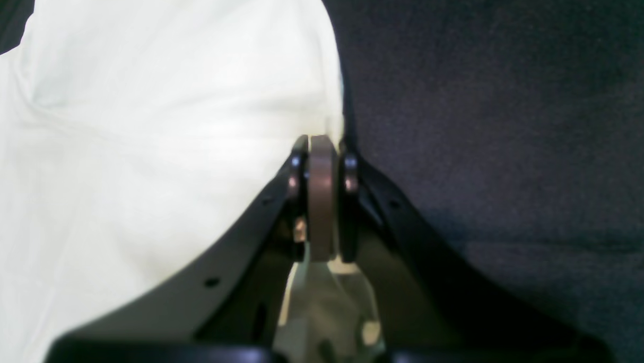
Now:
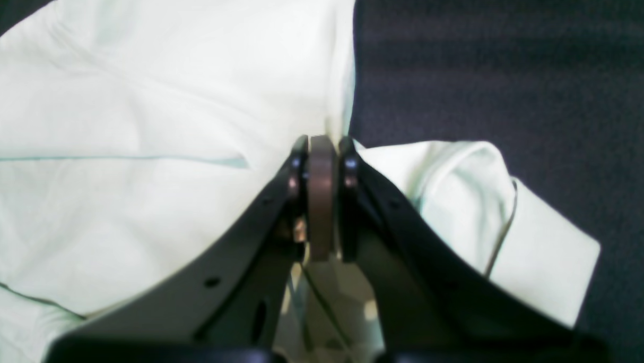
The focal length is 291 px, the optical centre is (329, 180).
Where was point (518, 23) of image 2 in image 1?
[485, 224]
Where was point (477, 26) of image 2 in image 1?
[441, 226]
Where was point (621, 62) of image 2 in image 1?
[602, 269]
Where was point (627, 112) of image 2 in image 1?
[615, 324]
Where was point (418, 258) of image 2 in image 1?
on the gripper
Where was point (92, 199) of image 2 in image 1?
out of view
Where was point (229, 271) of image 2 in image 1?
on the gripper
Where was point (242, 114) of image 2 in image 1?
hidden
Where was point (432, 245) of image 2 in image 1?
on the gripper
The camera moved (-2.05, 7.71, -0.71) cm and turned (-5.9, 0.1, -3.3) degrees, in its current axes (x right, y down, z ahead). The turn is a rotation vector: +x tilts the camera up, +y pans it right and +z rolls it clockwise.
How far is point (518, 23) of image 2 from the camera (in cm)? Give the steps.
In image 1: (485, 224)
Lens distortion: small
Corrected for the turn = (485, 224) rotated by (5.9, -0.1, 3.3) degrees = (481, 202)
Disparity in y = 202 - 23 = 179 px
Pixels from centre = 202 - 180 = 22 px
Depth = (focal length × move down - pixels from centre × move ahead) / disparity = (291 × 7.71 - 22 × (-0.71)) / 179 = (2243.61 - (-15.62)) / 179 = 2259.23 / 179 = 12.6 cm
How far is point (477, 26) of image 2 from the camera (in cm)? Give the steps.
In image 1: (441, 226)
Lens distortion: small
Corrected for the turn = (441, 226) rotated by (5.9, -0.1, 3.3) degrees = (437, 202)
Disparity in y = 202 - 26 = 176 px
Pixels from centre = 202 - 180 = 22 px
Depth = (focal length × move down - pixels from centre × move ahead) / disparity = (291 × 7.71 - 22 × (-0.71)) / 176 = (2243.61 - (-15.62)) / 176 = 2259.23 / 176 = 12.8 cm
